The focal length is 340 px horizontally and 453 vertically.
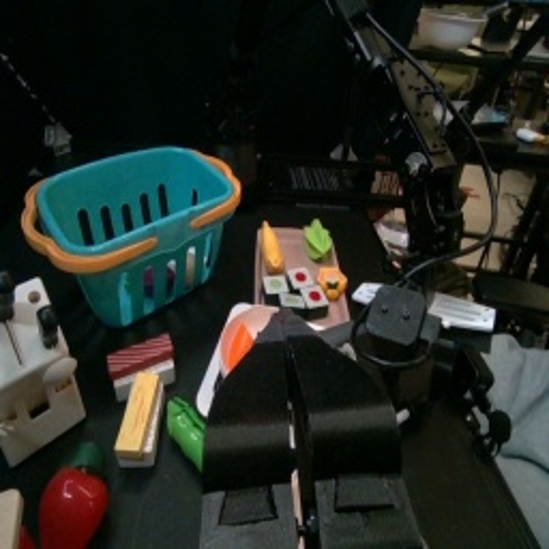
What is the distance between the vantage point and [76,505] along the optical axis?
11.19 inches

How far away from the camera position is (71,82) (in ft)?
2.642

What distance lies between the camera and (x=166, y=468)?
35.5 cm

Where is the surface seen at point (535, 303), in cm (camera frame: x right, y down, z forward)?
(47.5, 3.6, 61.0)

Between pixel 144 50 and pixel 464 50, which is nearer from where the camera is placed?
pixel 144 50

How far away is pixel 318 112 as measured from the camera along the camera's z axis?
90.6 cm

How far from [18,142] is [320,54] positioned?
2.284 ft

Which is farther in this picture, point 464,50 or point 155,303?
point 464,50

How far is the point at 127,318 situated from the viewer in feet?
1.530

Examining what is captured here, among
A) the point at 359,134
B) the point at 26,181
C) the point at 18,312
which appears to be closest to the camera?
the point at 18,312

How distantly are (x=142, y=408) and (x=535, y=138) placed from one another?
1.251 m

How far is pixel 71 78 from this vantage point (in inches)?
31.50

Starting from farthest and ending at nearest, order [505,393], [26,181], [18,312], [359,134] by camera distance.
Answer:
[359,134] > [26,181] > [505,393] > [18,312]

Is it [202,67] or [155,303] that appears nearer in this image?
[155,303]

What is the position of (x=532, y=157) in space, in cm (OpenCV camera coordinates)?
(77.3, -26.9, 100.0)

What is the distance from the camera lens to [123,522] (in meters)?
0.320

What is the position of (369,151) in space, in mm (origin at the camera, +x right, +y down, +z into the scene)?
(276, -277, 983)

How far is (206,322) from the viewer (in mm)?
501

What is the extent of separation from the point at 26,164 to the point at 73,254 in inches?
19.95

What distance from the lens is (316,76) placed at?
0.860 metres

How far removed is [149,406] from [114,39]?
70.3 centimetres

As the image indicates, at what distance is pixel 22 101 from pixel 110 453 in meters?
0.659

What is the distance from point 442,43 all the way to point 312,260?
82.6 centimetres
